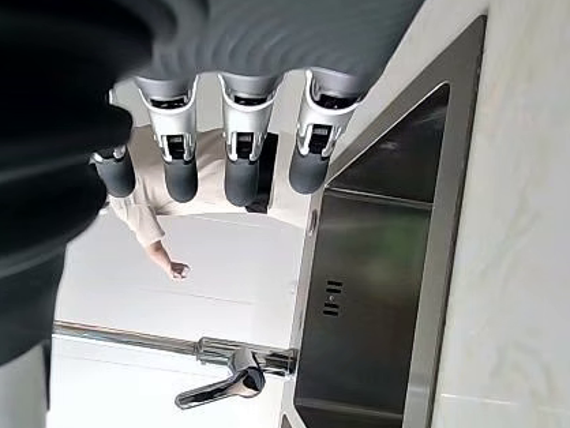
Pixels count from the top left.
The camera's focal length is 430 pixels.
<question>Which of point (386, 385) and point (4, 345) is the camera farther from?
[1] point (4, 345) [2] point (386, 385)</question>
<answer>2</answer>
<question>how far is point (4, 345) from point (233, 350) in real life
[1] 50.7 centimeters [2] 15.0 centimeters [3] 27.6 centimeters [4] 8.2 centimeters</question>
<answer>1</answer>
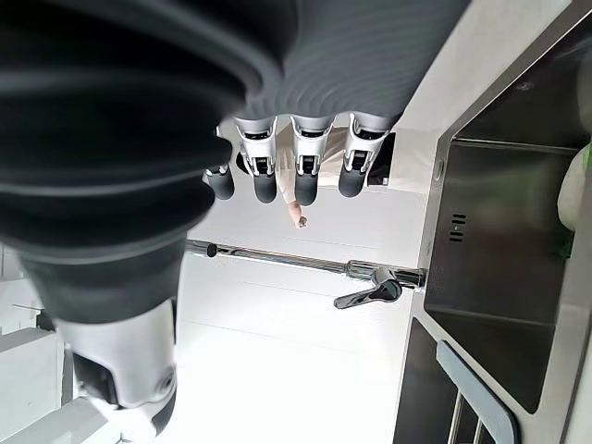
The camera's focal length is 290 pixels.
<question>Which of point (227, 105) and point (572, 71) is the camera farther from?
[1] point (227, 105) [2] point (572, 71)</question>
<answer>2</answer>
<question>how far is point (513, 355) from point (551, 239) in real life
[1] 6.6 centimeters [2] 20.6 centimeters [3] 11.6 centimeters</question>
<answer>2</answer>
